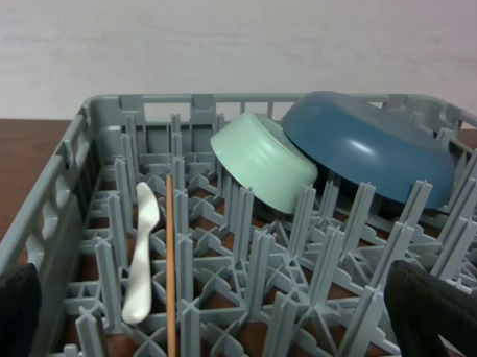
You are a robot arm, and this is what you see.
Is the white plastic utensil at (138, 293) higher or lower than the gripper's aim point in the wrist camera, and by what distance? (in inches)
down: 4.7 in
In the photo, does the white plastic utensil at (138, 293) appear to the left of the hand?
yes
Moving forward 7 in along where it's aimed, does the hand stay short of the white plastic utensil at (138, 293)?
no
